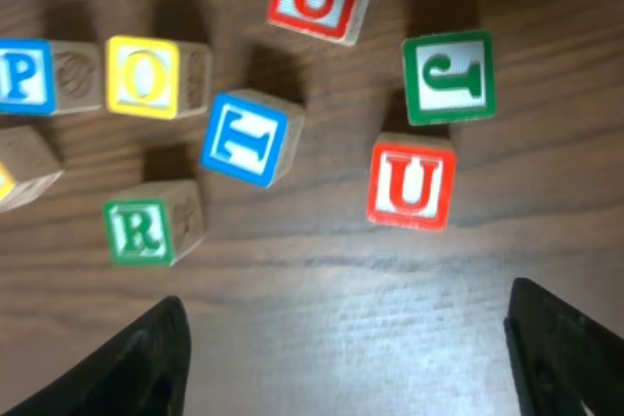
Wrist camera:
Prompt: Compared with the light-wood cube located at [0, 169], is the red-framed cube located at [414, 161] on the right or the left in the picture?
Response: right

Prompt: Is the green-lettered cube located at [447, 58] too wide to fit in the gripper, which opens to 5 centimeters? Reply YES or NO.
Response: NO

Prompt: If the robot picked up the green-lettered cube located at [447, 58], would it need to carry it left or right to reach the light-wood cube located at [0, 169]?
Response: left

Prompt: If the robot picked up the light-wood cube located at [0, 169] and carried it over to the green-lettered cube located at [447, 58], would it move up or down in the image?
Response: up

